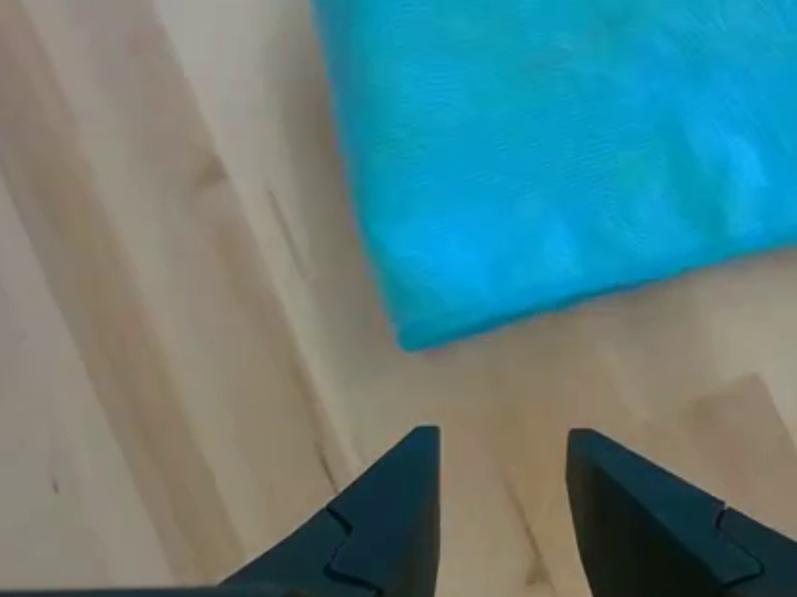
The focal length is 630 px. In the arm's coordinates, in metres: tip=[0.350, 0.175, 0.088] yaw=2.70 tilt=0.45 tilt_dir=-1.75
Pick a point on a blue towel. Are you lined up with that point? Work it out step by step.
Blue towel: pixel (600, 144)
Where the gripper would land: (530, 426)
Error right in the image ≈ 0.023 m
Error up in the image ≈ 0.087 m
Image right, in the arm's axes = (cos(yaw), sin(yaw)) = (cos(2.70), sin(2.70)) = (-0.904, 0.427)
Image up, in the arm's axes = (-sin(yaw), cos(yaw)) = (-0.427, -0.904)
Move = error right * image right + error up * image up = 0.023 * (-0.904, 0.427) + 0.087 * (-0.427, -0.904) = (-0.058, -0.069) m
New position = tip + move = (0.350, 0.175) + (-0.058, -0.069) = (0.292, 0.106) m
Length of the move = sqrt((-0.058)^2 + (-0.069)^2) = 0.090 m
Lined up (within 0.02 m)? 0.090 >= 0.02, so no
